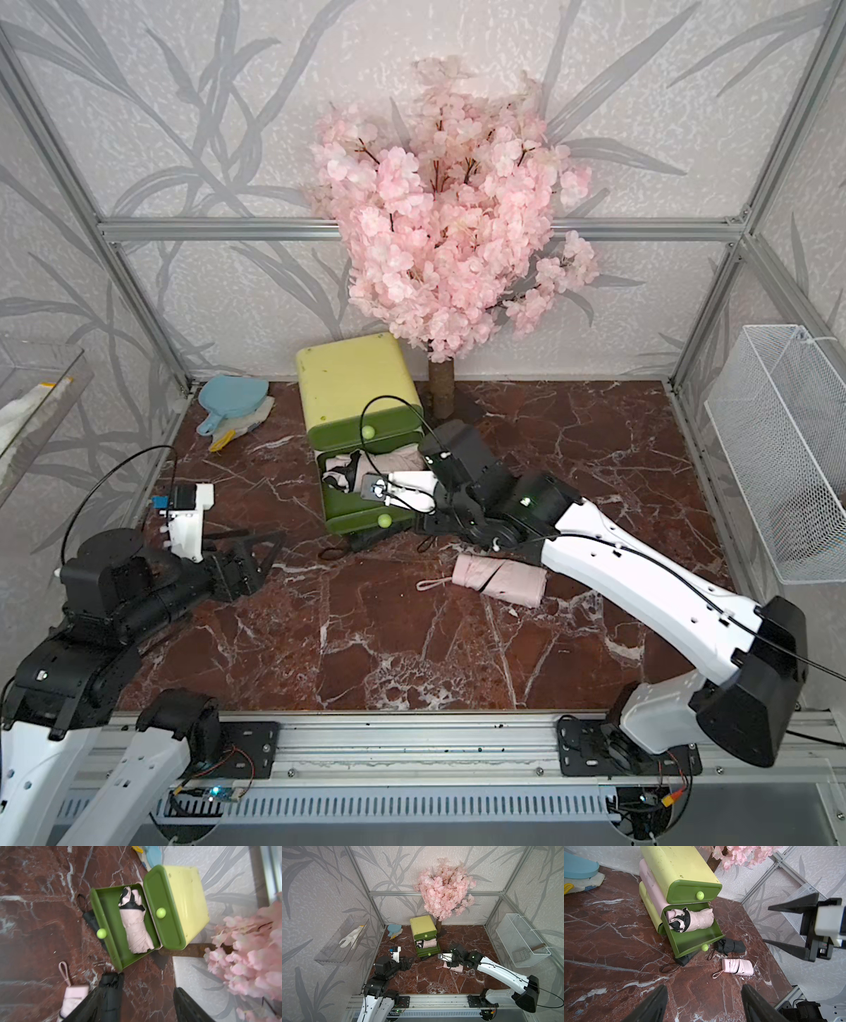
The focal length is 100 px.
distance left right from fingers to the black umbrella at 111,991? A rough figure will do. Don't use digits.
Left eight centimetres.
Forward gap along the approach axis between gripper tips and the black umbrella at 111,991? A rough figure will do. Don't use digits.
Thirteen centimetres.
